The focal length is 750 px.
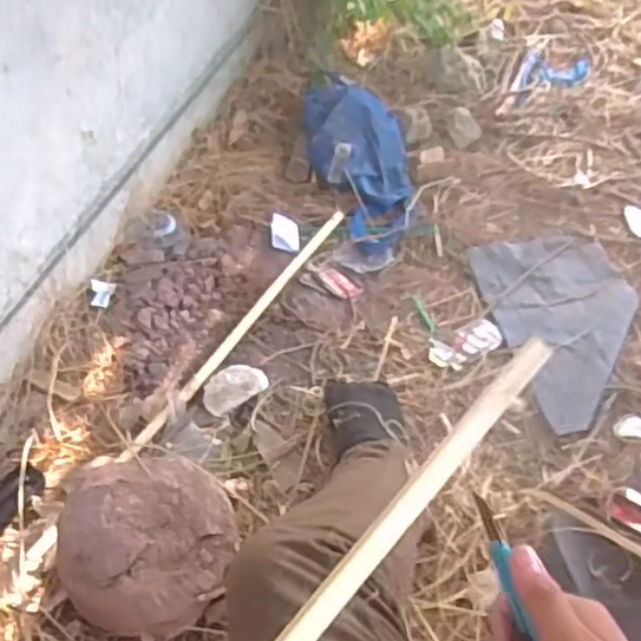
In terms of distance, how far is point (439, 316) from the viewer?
120.8 centimetres

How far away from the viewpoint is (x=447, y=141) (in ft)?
4.990

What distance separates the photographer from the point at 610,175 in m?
1.409

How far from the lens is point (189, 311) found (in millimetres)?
1225

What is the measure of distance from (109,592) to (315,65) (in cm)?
117.2

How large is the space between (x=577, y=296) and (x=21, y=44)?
84.6 cm

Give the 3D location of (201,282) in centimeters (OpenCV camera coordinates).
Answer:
(-20.4, -5.7, 127.1)

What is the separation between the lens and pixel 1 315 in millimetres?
1036

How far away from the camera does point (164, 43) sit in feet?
4.336

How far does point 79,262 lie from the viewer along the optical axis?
1.198 meters

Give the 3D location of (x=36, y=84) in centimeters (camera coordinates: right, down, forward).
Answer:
(-37.8, -30.2, 101.2)

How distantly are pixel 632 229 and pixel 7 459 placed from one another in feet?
3.339

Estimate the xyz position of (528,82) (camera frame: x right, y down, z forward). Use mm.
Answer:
(377, -430, 1609)

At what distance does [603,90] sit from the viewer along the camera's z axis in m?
1.581

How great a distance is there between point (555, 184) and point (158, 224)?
672mm

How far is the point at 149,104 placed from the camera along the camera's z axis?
1.310 metres

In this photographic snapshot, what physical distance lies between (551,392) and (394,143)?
1.911 ft
